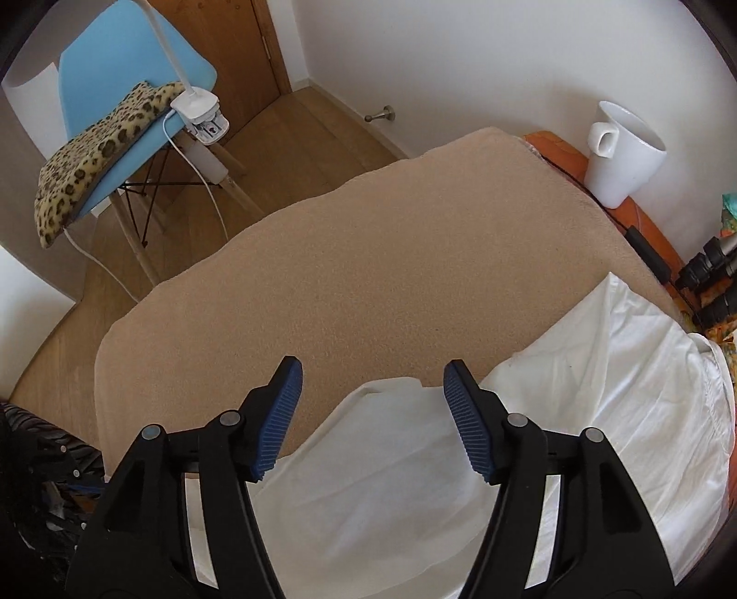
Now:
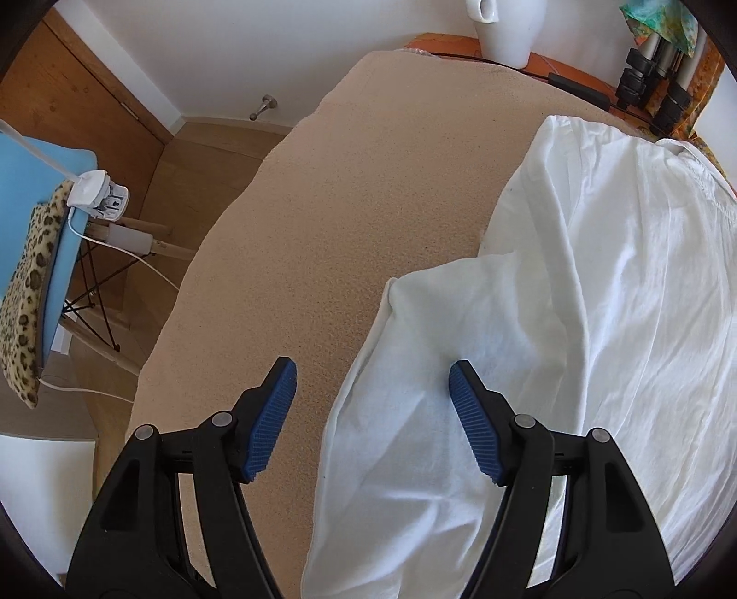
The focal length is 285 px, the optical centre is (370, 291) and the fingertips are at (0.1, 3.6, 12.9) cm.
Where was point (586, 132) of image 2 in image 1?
[625, 299]
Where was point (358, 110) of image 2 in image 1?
[454, 179]
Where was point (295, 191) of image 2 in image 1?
[367, 221]
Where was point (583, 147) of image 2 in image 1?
[616, 311]
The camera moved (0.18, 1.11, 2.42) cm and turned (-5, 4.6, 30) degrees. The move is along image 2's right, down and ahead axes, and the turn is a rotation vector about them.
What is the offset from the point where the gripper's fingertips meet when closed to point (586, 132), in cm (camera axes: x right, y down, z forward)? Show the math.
In image 1: (625, 299)
Lens distortion: too large to triangulate
Estimated depth ≈ 13.7 cm
Right of the camera ≈ 15.7 cm
Down from the camera ≈ -11.6 cm
Offset = (right, down, depth) − fingertips = (15.7, -11.6, 13.7) − (0.1, 3.6, 12.9) = (15.6, -15.2, 0.8) cm
Between the fingers? no
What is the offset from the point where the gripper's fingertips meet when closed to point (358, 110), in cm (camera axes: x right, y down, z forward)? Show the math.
In image 1: (454, 179)
Lens distortion: too large to triangulate
Estimated depth ≈ 20.1 cm
Right of the camera ≈ -1.0 cm
Down from the camera ≈ -14.9 cm
Offset = (right, down, depth) − fingertips = (-1.0, -14.9, 20.1) − (0.1, 3.6, 12.9) = (-1.1, -18.5, 7.2) cm
Between the fingers? no
